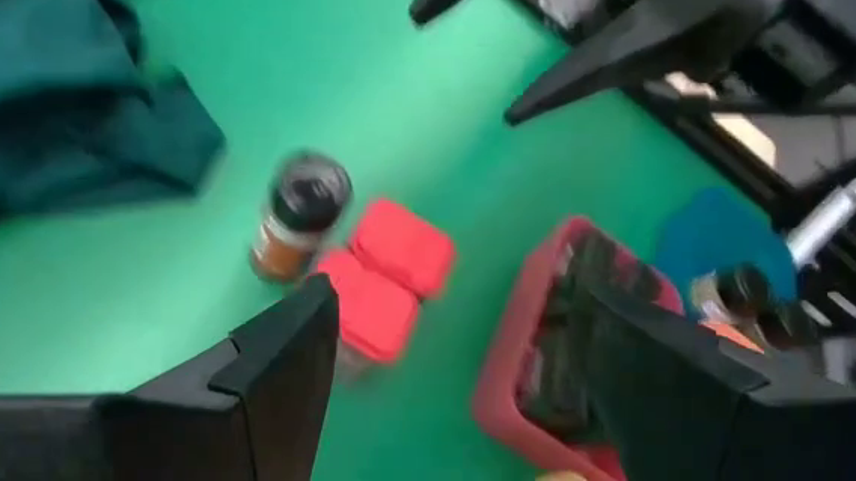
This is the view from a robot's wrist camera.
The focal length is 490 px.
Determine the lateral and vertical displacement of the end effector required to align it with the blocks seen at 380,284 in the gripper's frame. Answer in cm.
Left 2.6 cm, then down 8.3 cm
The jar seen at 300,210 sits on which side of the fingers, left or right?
Left
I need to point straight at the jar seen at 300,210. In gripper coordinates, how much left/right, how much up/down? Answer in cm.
Left 6.9 cm, then down 3.4 cm
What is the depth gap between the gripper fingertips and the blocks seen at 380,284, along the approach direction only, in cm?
16.3 cm
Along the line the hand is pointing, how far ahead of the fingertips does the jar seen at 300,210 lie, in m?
0.156 m
